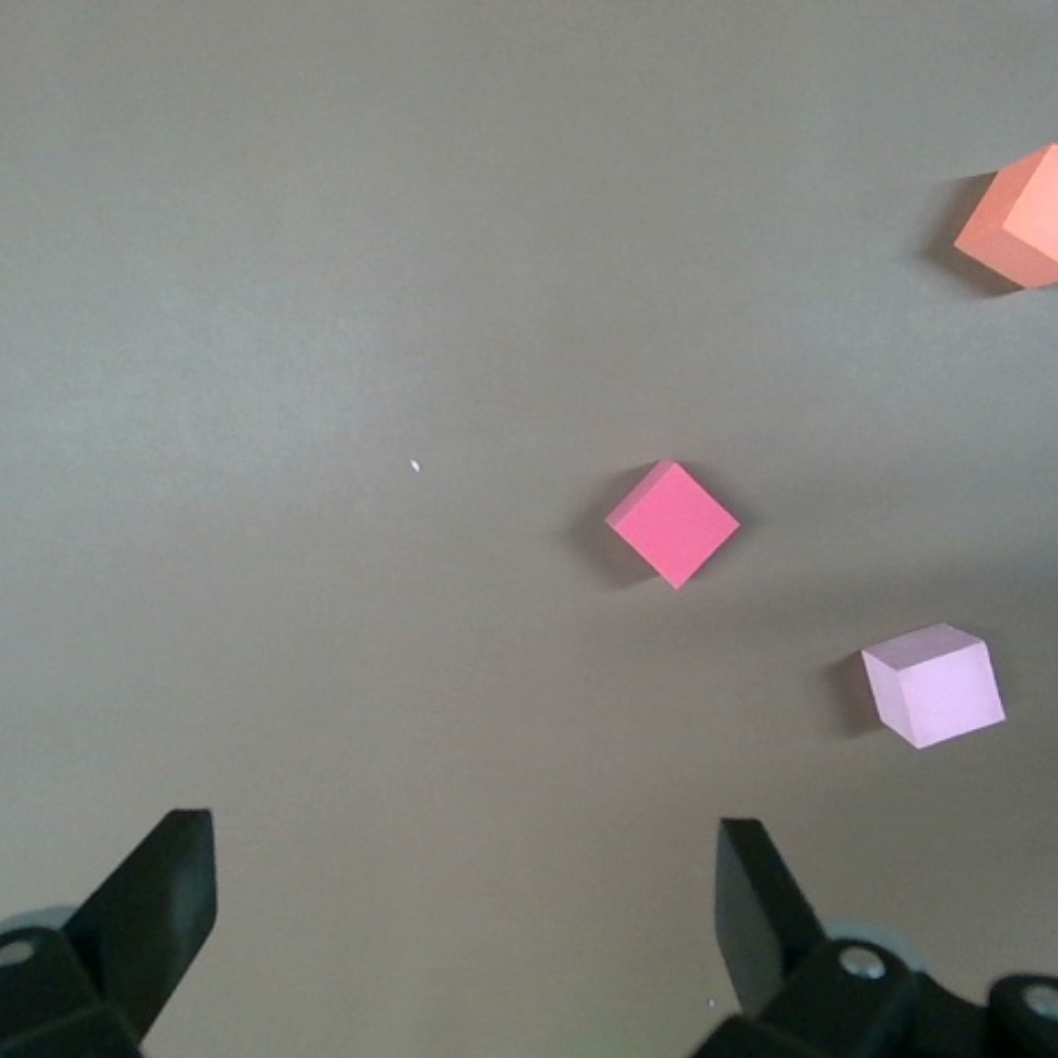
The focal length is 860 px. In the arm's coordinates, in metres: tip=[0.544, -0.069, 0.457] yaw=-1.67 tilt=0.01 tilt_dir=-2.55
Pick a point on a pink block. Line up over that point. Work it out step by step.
Pink block: at (668, 516)
Going straight down, the gripper lands at: (504, 564)
Gap right in the image ≈ 0.109 m
Gap up in the image ≈ 0.037 m
Image right, in the arm's axes = (cos(yaw), sin(yaw)) = (cos(-1.67), sin(-1.67)) = (-0.099, -0.995)
Image up, in the arm's axes = (-sin(yaw), cos(yaw)) = (0.995, -0.099)
Move = gap right × image right + gap up × image up = 0.109 × (-0.099, -0.995) + 0.037 × (0.995, -0.099) = (0.026, -0.112) m
Target = tip + move = (0.544, -0.069) + (0.026, -0.112) = (0.570, -0.181) m
Distance to move = √(0.026² + (-0.112)²) = 0.115 m
Already lined up (within 0.02 m)? 0.115 ≥ 0.02, so no
